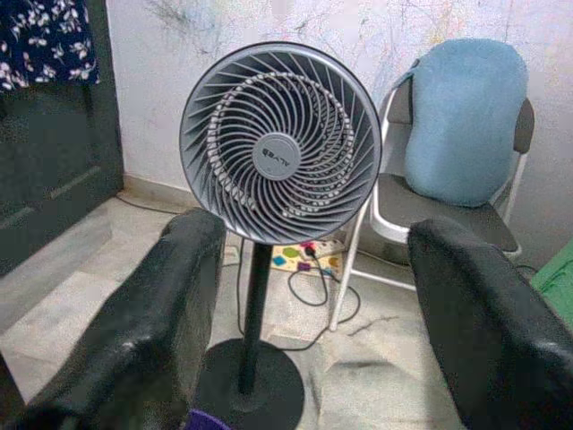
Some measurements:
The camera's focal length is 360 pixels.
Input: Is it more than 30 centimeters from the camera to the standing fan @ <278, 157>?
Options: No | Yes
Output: Yes
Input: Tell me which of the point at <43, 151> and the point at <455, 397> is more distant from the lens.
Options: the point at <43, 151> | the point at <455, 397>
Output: the point at <43, 151>
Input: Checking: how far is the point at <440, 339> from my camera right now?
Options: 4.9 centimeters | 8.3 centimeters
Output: 8.3 centimeters
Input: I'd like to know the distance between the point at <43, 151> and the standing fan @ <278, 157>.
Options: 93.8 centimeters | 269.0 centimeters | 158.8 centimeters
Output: 93.8 centimeters
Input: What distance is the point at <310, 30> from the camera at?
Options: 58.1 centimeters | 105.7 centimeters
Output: 105.7 centimeters
